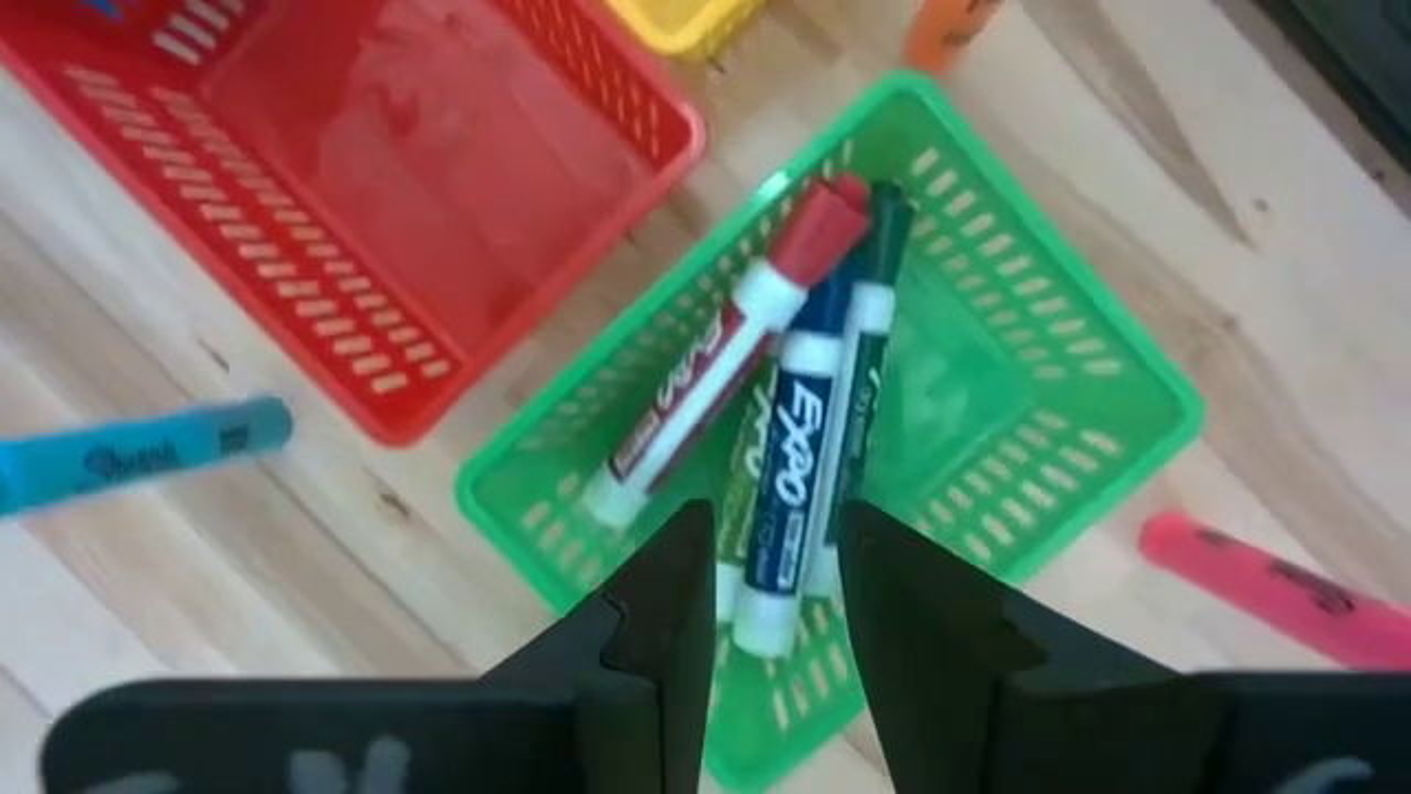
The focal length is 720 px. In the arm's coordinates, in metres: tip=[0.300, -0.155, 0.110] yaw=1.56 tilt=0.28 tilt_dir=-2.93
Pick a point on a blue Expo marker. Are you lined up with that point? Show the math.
Blue Expo marker: at (792, 473)
Spot straight below the gripper: (766, 438)
Error right in the image ≈ 0.007 m
Error up in the image ≈ -0.010 m
Image right, in the arm's axes = (cos(yaw), sin(yaw)) = (cos(1.56), sin(1.56)) = (0.011, 1.000)
Image up, in the arm's axes = (-sin(yaw), cos(yaw)) = (-1.000, 0.011)
Move = error right × image right + error up × image up = 0.007 × (0.011, 1.000) + (-0.010) × (-1.000, 0.011) = (0.010, 0.007) m
Goal = tip + move = (0.300, -0.155) + (0.010, 0.007) = (0.310, -0.148) m
Length of the move = √(0.010² + 0.007²) = 0.012 m
Lined up (within 0.02 m)? 0.012 < 0.02, so yes
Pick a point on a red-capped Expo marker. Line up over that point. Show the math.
Red-capped Expo marker: at (717, 365)
Spot straight below the gripper: (766, 438)
Error right in the image ≈ -0.012 m
Error up in the image ≈ 0.021 m
Image right, in the arm's axes = (cos(yaw), sin(yaw)) = (cos(1.56), sin(1.56)) = (0.011, 1.000)
Image up, in the arm's axes = (-sin(yaw), cos(yaw)) = (-1.000, 0.011)
Move = error right × image right + error up × image up = -0.012 × (0.011, 1.000) + 0.021 × (-1.000, 0.011) = (-0.021, -0.012) m
Goal = tip + move = (0.300, -0.155) + (-0.021, -0.012) = (0.279, -0.167) m
Length of the move = √((-0.021)² + (-0.012)²) = 0.024 m
Lined up to begin with (within 0.02 m)? 0.024 ≥ 0.02, so no
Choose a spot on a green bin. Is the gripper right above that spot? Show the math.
Green bin: at (1037, 420)
Spot straight below the gripper: (766, 438)
Error right in the image ≈ 0.082 m
Error up in the image ≈ 0.003 m
Image right, in the arm's axes = (cos(yaw), sin(yaw)) = (cos(1.56), sin(1.56)) = (0.011, 1.000)
Image up, in the arm's axes = (-sin(yaw), cos(yaw)) = (-1.000, 0.011)
Move = error right × image right + error up × image up = 0.082 × (0.011, 1.000) + 0.003 × (-1.000, 0.011) = (-0.002, 0.082) m
Goal = tip + move = (0.300, -0.155) + (-0.002, 0.082) = (0.298, -0.073) m
Length of the move = √((-0.002)² + 0.082²) = 0.082 m
Lined up (within 0.02 m)? 0.082 ≥ 0.02, so no
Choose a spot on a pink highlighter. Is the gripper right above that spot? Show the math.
Pink highlighter: at (1255, 578)
Spot straight below the gripper: (766, 438)
Error right in the image ≈ 0.125 m
Error up in the image ≈ -0.034 m
Image right, in the arm's axes = (cos(yaw), sin(yaw)) = (cos(1.56), sin(1.56)) = (0.011, 1.000)
Image up, in the arm's axes = (-sin(yaw), cos(yaw)) = (-1.000, 0.011)
Move = error right × image right + error up × image up = 0.125 × (0.011, 1.000) + (-0.034) × (-1.000, 0.011) = (0.035, 0.125) m
Goal = tip + move = (0.300, -0.155) + (0.035, 0.125) = (0.335, -0.030) m
Length of the move = √(0.035² + 0.125²) = 0.130 m
Lined up (within 0.02 m)? 0.130 ≥ 0.02, so no
